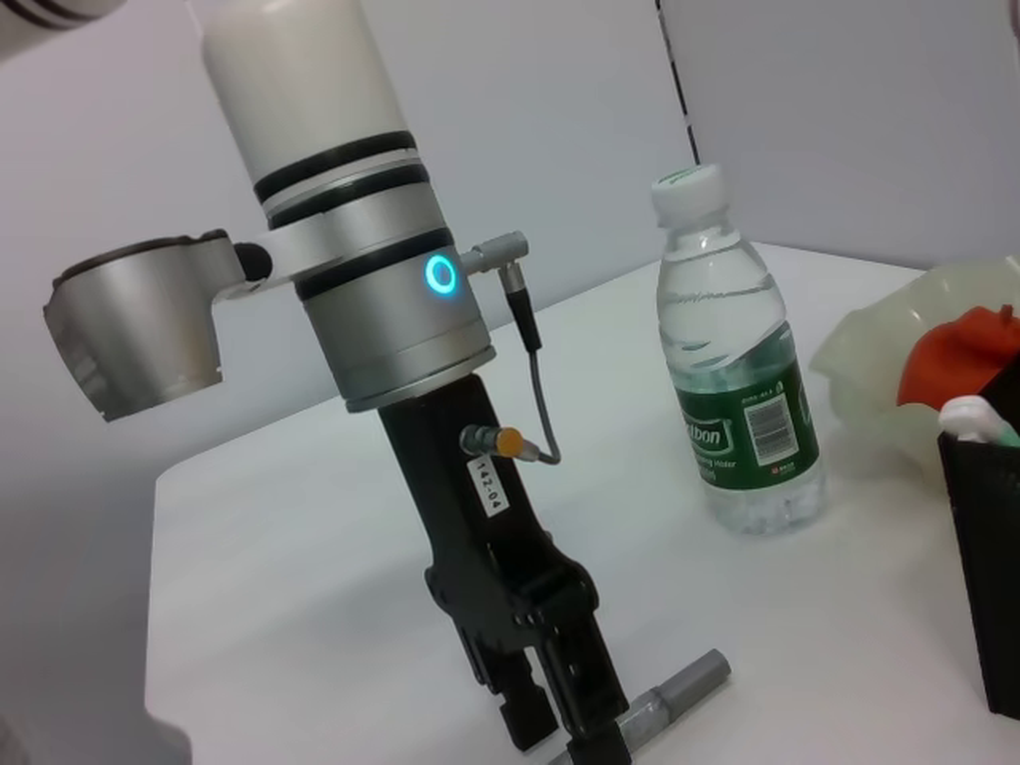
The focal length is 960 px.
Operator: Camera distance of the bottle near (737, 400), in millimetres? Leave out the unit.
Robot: 447
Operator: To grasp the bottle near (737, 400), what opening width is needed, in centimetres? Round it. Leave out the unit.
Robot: 6
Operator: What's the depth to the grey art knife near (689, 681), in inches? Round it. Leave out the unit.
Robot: 15
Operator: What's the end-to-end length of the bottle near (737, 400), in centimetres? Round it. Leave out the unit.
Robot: 18
